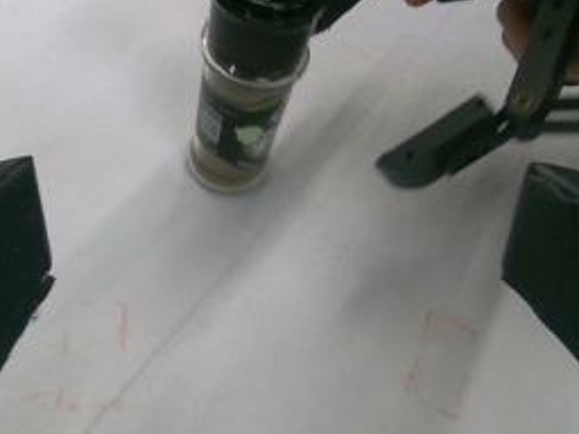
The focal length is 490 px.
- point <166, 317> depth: 204 mm
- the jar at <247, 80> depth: 180 mm
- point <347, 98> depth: 298 mm
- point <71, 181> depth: 224 mm
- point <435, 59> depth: 336 mm
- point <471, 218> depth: 273 mm
